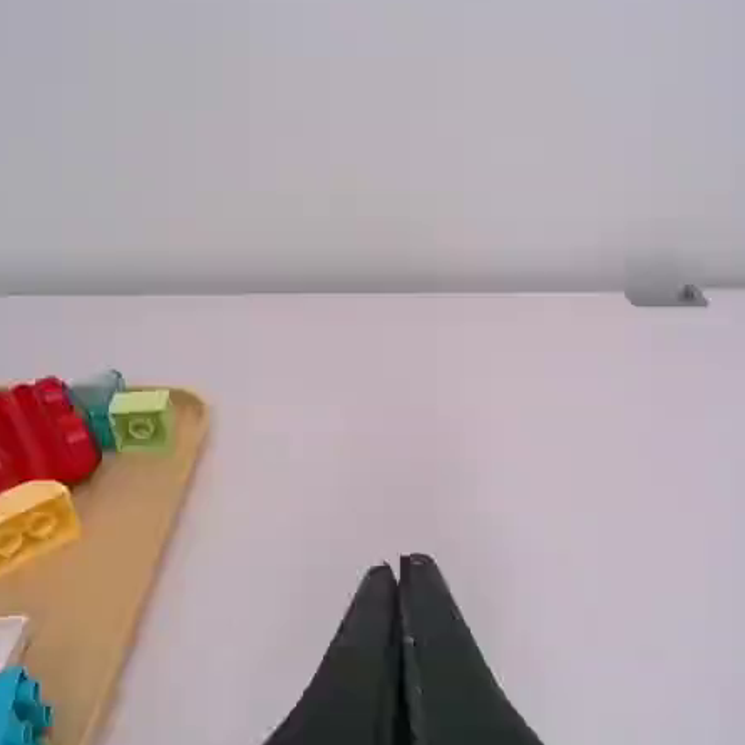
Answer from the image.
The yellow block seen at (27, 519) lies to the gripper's left.
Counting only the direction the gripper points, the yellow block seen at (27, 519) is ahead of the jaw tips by 7 in.
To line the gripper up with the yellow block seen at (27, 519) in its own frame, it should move 7 in to the left and 5 in down.
